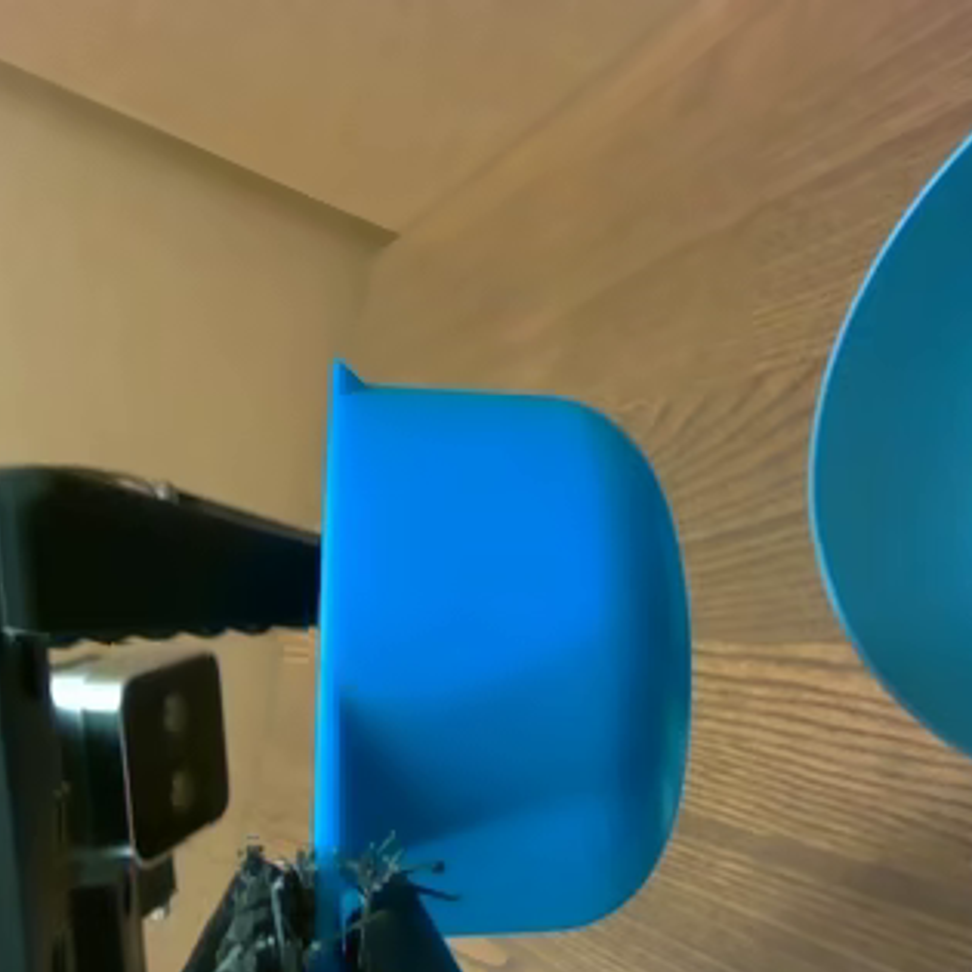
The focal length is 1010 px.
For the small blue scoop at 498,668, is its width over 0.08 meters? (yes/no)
no
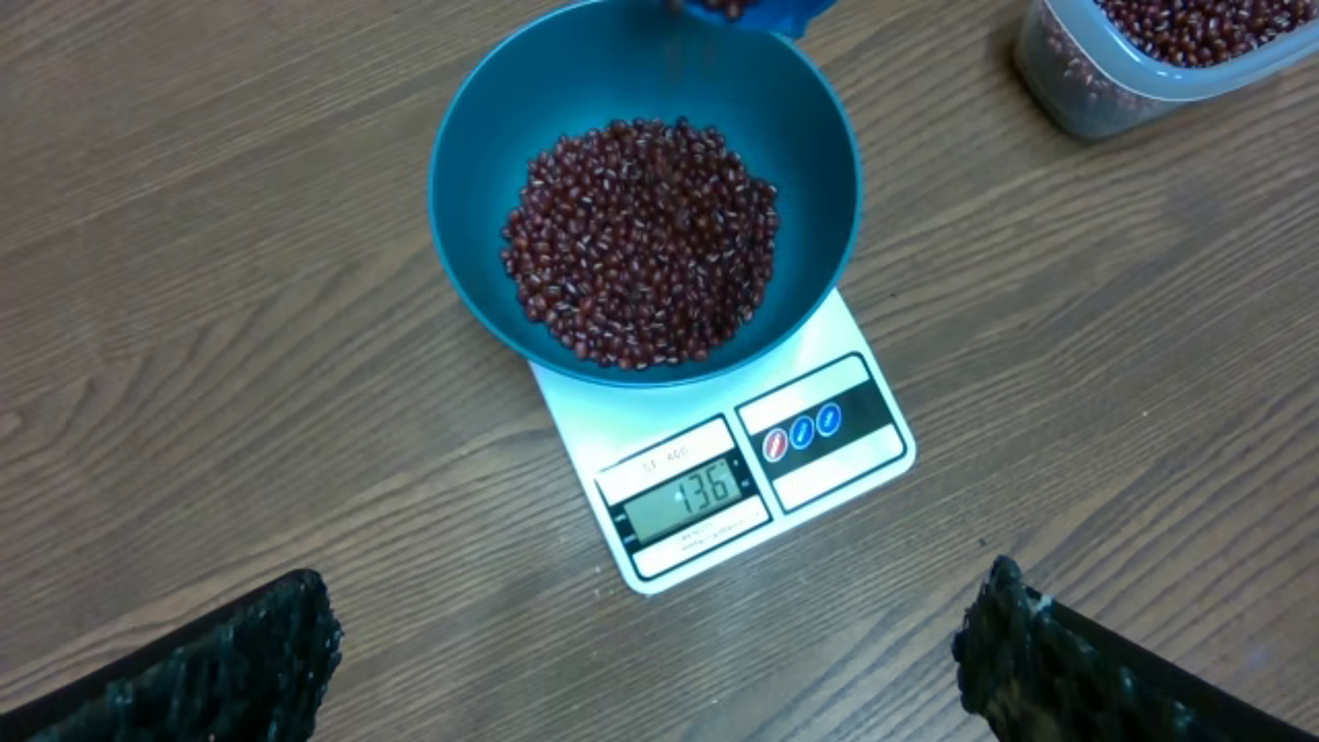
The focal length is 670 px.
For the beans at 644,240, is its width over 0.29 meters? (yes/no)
no
